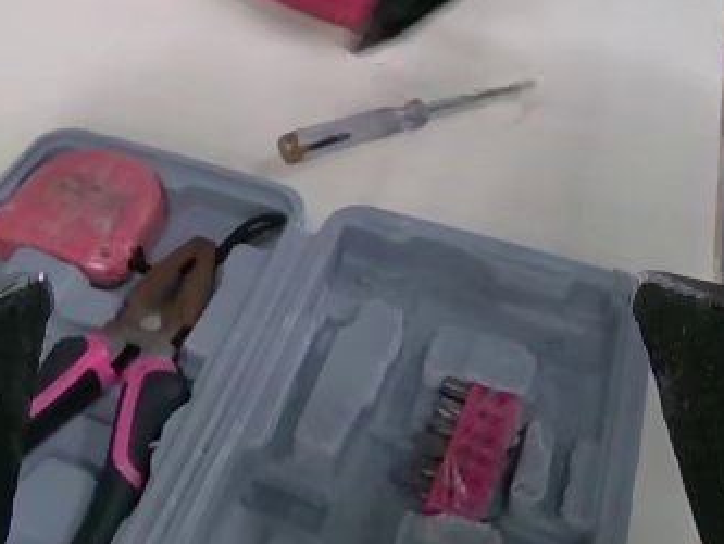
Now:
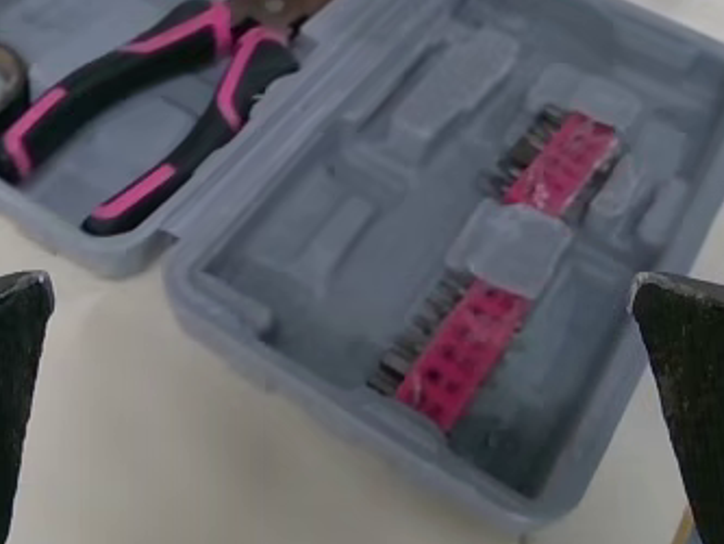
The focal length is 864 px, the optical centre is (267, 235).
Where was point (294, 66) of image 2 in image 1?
[186, 394]
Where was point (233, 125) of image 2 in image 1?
[136, 484]
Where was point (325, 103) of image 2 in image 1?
[224, 436]
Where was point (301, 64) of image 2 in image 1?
[192, 390]
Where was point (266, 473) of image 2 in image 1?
out of view
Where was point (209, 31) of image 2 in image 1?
[92, 374]
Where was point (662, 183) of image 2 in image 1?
[573, 449]
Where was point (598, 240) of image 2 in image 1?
[527, 528]
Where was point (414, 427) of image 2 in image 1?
out of view
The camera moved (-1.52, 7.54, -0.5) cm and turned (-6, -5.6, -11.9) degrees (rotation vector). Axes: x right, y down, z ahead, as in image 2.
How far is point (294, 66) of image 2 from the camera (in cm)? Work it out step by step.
Same point in image 1: (186, 394)
Lens distortion: small
Corrected for the turn = (186, 394) rotated by (6, 5.6, 11.9) degrees = (249, 291)
Disparity in y = 291 - 66 = 225 px
Pixels from centre = 291 - 235 = 56 px
Depth = (focal length × move down - pixels from centre × move ahead) / disparity = (864 × 7.54 - 56 × (-0.5)) / 225 = (6514.56 - (-28)) / 225 = 6542.56 / 225 = 29.1 cm
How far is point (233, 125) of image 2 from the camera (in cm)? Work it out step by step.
Same point in image 1: (136, 484)
Lens distortion: small
Corrected for the turn = (136, 484) rotated by (6, 5.6, 11.9) degrees = (185, 364)
Disparity in y = 364 - 125 = 239 px
Pixels from centre = 364 - 235 = 129 px
Depth = (focal length × move down - pixels from centre × move ahead) / disparity = (864 × 7.54 - 129 × (-0.5)) / 239 = (6514.56 - (-64.5)) / 239 = 6579.06 / 239 = 27.5 cm
